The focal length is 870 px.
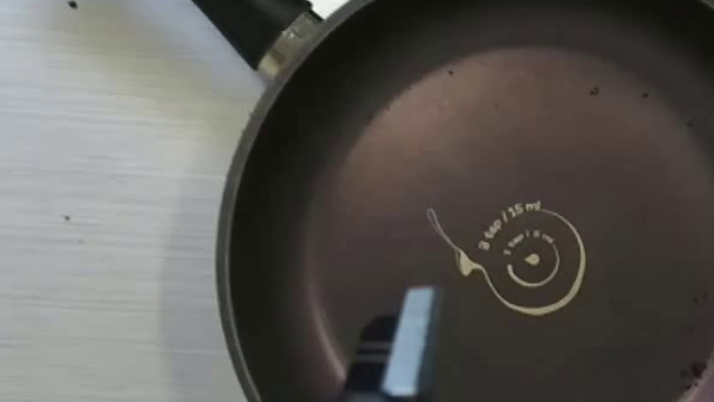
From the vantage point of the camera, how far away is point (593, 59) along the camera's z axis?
1.565 feet

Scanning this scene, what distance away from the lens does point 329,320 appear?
0.492 metres

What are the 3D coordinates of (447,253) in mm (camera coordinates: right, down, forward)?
(50, 29, 484)

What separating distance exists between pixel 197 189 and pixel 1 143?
0.110 metres

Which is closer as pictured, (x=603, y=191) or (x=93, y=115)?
(x=603, y=191)

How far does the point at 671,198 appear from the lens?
0.466 metres

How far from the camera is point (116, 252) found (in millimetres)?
521

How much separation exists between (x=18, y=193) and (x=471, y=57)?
0.863ft

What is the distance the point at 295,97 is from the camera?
47.0cm

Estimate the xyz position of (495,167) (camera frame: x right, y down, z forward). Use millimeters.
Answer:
(77, -19, 482)

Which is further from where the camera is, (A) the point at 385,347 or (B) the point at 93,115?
(B) the point at 93,115

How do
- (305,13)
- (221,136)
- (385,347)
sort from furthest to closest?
(221,136) > (305,13) > (385,347)

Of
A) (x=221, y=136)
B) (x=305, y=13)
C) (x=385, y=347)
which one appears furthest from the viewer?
(x=221, y=136)

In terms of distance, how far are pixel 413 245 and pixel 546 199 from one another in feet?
0.257

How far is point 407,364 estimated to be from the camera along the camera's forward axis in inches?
5.06

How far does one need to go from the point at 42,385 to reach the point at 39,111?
0.153 meters

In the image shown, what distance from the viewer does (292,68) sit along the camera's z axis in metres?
0.457

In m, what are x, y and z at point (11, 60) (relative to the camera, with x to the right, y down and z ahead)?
(-0.188, -0.078, 0.534)

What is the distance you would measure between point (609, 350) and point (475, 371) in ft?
0.249

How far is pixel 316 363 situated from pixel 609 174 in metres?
0.192

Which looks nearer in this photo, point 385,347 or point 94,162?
point 385,347

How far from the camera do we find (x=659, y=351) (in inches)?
18.21

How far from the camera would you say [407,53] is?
1.601 feet
